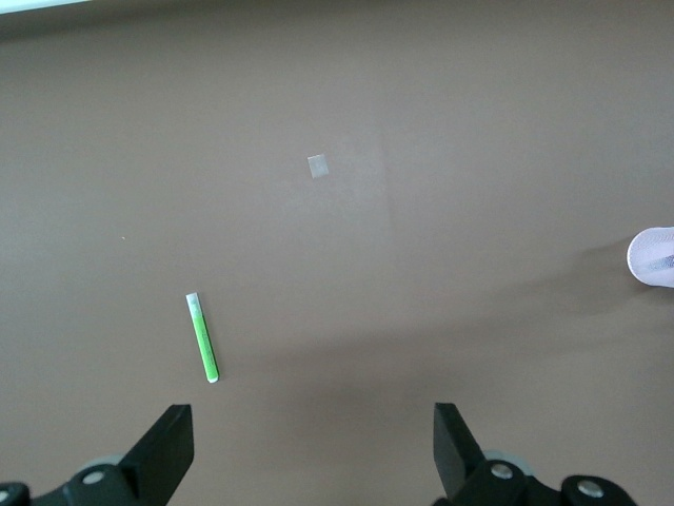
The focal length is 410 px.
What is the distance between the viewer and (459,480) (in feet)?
0.378

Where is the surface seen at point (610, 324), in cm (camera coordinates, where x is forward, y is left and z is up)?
(56.6, -37.8, -9.3)

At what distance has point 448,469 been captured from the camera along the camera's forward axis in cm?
12.9

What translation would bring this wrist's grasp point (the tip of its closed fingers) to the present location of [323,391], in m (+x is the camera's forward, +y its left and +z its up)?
(0.423, 0.013, -0.131)

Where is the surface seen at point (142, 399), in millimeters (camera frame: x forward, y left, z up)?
(599, 292, -209)

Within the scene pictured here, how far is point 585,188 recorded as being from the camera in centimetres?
56.0

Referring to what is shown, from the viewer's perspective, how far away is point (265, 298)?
586mm

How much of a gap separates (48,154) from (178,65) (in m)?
0.230

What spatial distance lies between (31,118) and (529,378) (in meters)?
0.809

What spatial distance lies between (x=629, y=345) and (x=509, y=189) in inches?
10.88

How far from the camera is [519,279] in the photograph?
569mm

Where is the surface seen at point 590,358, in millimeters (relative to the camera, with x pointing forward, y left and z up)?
(569, -352, -143)

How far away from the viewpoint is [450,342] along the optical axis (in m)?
0.577

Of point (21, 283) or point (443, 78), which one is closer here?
point (443, 78)

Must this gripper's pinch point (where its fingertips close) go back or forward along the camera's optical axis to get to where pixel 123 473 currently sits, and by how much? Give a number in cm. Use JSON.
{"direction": "back", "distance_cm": 5.4}

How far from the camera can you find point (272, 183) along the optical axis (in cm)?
57.8

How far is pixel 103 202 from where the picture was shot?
0.590 m

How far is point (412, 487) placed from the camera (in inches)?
23.10

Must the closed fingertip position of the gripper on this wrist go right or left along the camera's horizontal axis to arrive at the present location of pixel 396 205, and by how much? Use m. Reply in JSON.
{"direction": "right", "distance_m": 0.089}

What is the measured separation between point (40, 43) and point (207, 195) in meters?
0.326

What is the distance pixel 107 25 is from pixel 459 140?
52.6 cm

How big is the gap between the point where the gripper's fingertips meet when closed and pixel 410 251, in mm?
430

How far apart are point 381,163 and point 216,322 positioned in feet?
1.072

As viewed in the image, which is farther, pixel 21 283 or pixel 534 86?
pixel 21 283
